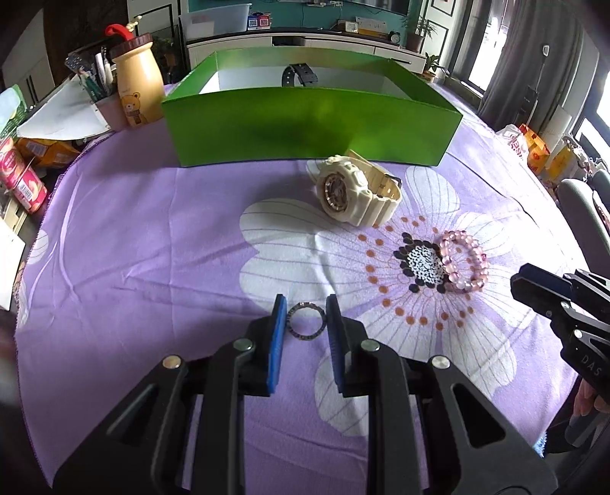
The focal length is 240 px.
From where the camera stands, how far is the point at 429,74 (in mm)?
1737

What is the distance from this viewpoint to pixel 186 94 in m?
0.18

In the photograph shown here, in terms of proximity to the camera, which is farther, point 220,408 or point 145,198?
point 145,198

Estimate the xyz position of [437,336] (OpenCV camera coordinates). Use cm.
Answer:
(8.9, 6.4, 13.0)

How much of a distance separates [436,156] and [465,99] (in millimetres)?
2777

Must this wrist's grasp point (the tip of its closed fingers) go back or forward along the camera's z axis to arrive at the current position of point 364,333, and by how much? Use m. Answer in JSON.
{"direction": "back", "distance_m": 0.042}

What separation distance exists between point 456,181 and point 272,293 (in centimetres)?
23.4

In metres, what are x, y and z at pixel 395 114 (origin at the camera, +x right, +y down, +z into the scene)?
(0.079, -0.111, 0.173)

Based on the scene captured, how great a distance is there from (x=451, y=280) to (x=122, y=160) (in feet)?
1.18

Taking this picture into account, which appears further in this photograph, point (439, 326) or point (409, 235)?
point (409, 235)

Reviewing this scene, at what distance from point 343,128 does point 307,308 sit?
0.492 ft

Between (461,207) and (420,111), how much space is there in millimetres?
104

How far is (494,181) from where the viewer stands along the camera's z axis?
237mm

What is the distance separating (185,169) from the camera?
196 mm

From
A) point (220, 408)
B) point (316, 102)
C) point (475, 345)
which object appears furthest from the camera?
point (316, 102)

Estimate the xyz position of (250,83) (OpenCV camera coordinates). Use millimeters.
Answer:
(-86, -249, 303)

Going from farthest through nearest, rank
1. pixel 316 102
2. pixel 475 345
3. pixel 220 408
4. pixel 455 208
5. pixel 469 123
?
pixel 469 123, pixel 455 208, pixel 316 102, pixel 475 345, pixel 220 408

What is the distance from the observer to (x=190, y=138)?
0.568ft

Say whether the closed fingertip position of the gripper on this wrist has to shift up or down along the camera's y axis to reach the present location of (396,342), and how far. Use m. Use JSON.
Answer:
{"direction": "down", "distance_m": 0.028}

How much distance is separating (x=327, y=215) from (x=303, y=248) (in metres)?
0.03

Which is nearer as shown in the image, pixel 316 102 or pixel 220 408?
pixel 220 408

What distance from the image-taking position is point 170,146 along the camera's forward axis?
218mm

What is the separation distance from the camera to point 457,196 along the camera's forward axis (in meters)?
0.21

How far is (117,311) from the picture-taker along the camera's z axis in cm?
12.0

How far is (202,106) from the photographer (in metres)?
0.15

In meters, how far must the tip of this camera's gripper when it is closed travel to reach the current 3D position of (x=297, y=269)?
0.03

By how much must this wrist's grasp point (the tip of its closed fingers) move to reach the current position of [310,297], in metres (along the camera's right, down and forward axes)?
(0.004, 0.000, 0.011)
